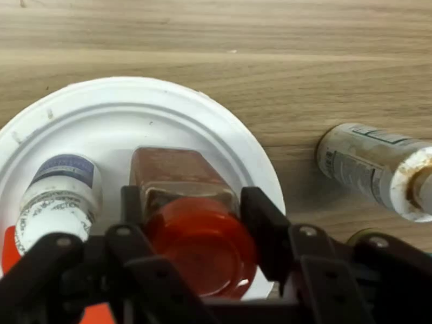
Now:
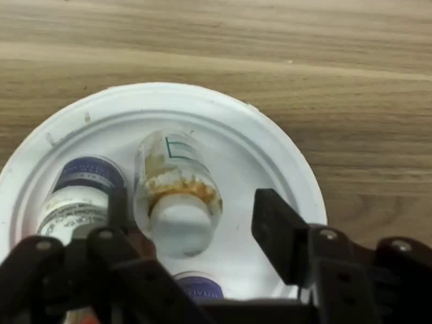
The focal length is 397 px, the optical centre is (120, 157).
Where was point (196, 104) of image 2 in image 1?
[151, 95]
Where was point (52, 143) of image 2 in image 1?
[19, 141]
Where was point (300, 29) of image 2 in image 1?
[240, 21]
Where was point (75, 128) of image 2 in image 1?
[40, 125]
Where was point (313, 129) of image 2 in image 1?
[262, 113]
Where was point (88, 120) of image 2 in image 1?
[51, 117]
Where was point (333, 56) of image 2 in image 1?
[273, 44]
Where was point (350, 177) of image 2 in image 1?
[301, 155]
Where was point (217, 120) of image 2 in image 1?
[172, 109]
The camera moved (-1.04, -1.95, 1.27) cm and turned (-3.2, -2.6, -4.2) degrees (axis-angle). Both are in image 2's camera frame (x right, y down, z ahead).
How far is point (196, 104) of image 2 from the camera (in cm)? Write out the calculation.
In image 1: (151, 95)
Lens distortion: small
With the camera's turn undone = (151, 95) rotated by (3.2, 2.6, 4.2) degrees = (175, 75)
Shift in y = 75 - 104 = -29 px
Pixels from centre = 75 - 157 = -82 px
Depth = (focal length * move down - pixels from centre * move ahead) / shift = (397 * (-1.95) - (-82) * 1.27) / (-29) = (-774.15 - (-104.14)) / (-29) = -670.01 / (-29) = 23.1 cm
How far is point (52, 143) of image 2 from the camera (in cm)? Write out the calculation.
In image 1: (19, 141)
Lens distortion: small
With the camera's turn undone = (19, 141) rotated by (3.2, 2.6, 4.2) degrees = (40, 112)
Shift in y = 112 - 143 = -31 px
Pixels from centre = 112 - 157 = -45 px
Depth = (focal length * move down - pixels from centre * move ahead) / shift = (397 * (-1.95) - (-45) * 1.27) / (-31) = (-774.15 - (-57.15)) / (-31) = -717 / (-31) = 23.1 cm
